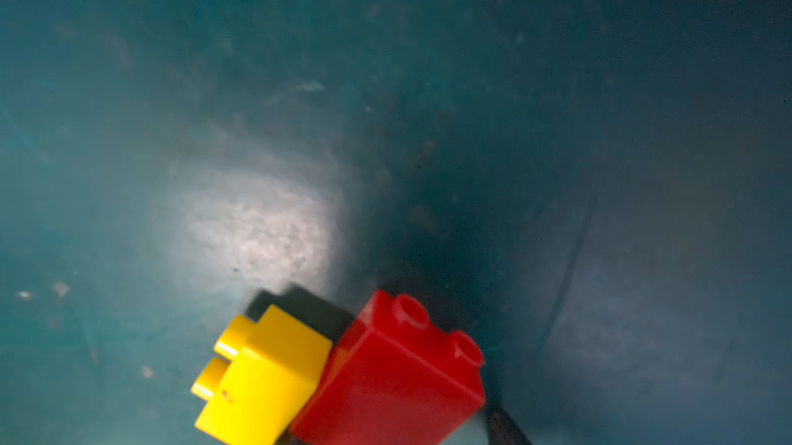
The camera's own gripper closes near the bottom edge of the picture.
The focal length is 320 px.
Operator: For the yellow brick @ x=257, y=392, what's the left/right correction for the gripper?
A. left 31mm B. right 31mm
Robot: A.
Operator: To center the red lego @ x=399, y=390 on the gripper's axis, what sideways and vertical motion is required?
A. right 3mm, then up 29mm B. right 3mm, then down 29mm
Robot: A.
Operator: As viewed from the wrist camera, by how much is the yellow brick @ x=257, y=392 above or below the gripper's line?
A. down 25mm B. up 25mm
Robot: B.
